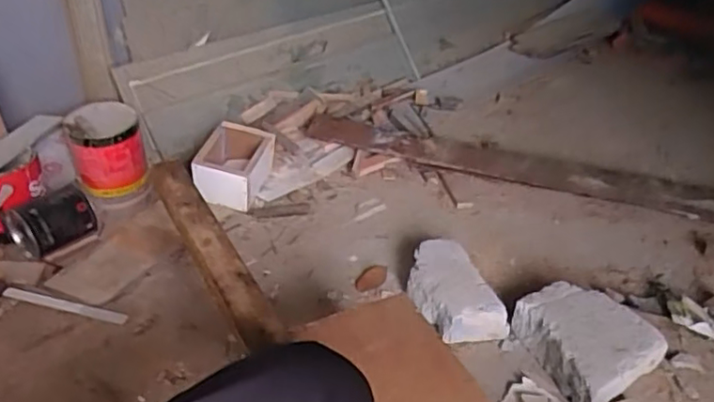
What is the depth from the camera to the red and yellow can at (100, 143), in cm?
133.9
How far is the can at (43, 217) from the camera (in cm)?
116.2
